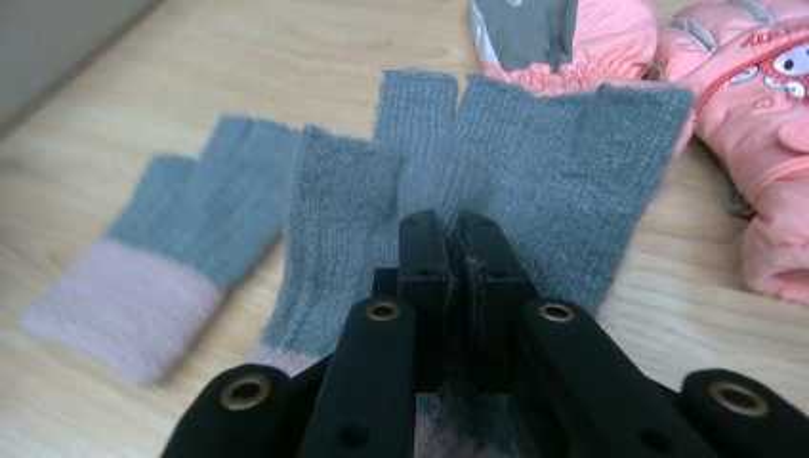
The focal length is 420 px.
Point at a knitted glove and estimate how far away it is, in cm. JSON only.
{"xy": [126, 308], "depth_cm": 18.8}
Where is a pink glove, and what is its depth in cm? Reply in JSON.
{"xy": [733, 42], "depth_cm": 20.4}
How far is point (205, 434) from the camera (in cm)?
4.8
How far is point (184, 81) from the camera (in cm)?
30.6
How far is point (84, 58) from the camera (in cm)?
32.5
